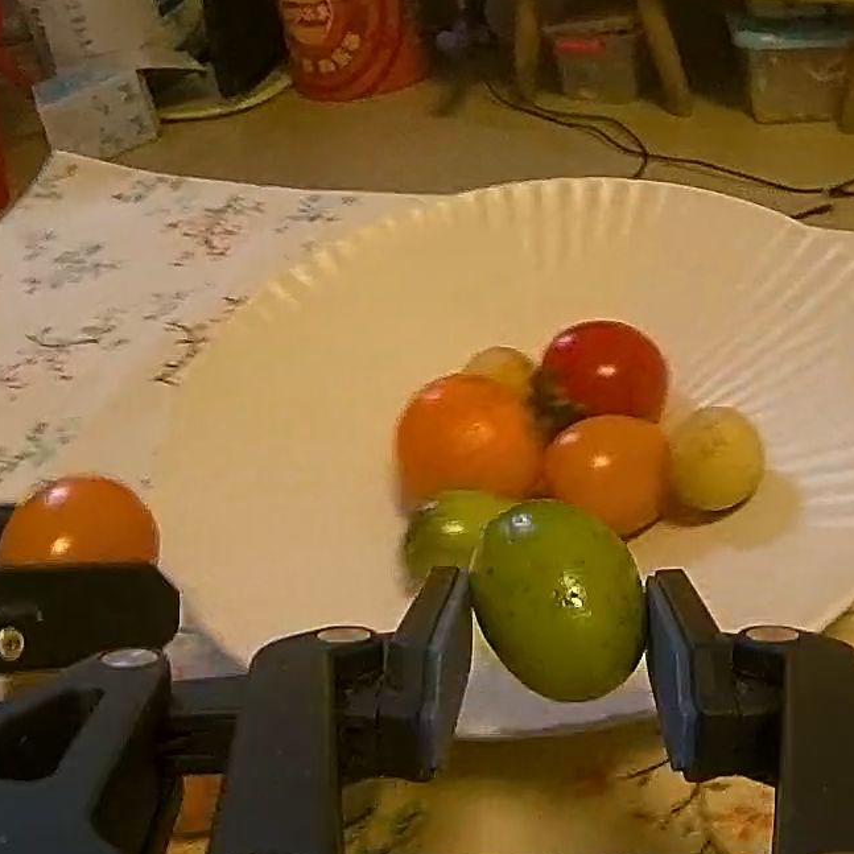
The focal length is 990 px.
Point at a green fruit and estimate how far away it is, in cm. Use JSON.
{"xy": [561, 618], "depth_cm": 13.6}
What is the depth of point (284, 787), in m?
0.067
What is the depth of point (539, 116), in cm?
126.3
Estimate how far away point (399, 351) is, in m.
0.308
